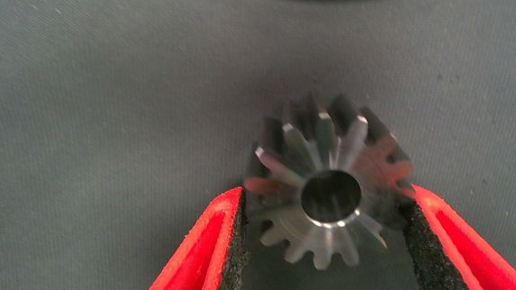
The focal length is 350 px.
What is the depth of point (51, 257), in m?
0.115
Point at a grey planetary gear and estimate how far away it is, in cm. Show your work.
Location: (329, 168)
Edge pixels: (253, 158), (399, 206)
Apparent size = √((399 - 253)² + (206 - 158)²) = 154 px
Physical size ≈ 3.8 cm
Distance = focal length · physical size / apparent size = 350 · 3.8 / 154 = 8.6 cm
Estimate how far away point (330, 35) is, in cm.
9.9
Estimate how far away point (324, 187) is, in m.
0.087
